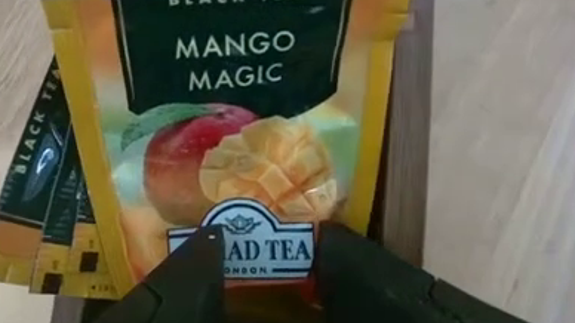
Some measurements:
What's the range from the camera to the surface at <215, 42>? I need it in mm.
90
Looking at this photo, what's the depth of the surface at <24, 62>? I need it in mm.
169
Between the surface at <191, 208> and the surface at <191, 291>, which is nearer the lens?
surface at <191, 291>
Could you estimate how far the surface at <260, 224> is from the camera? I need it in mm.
99
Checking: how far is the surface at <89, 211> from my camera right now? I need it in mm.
104
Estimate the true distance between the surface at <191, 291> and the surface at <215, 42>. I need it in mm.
46
